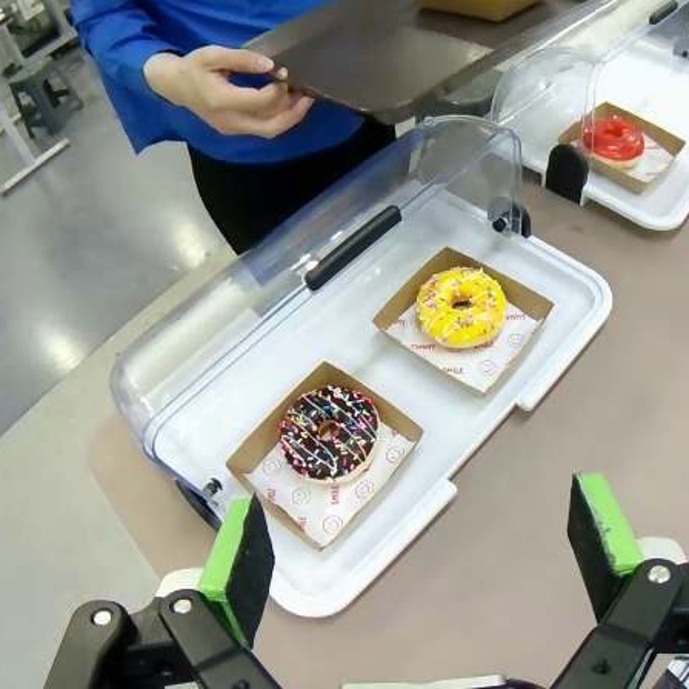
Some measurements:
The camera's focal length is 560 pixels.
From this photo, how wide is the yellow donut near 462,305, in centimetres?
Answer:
9.2 cm
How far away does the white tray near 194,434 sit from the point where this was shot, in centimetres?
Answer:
55.0 cm
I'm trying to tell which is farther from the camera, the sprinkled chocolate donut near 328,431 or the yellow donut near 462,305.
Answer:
the yellow donut
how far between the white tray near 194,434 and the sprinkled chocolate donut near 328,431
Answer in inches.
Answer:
6.3 in
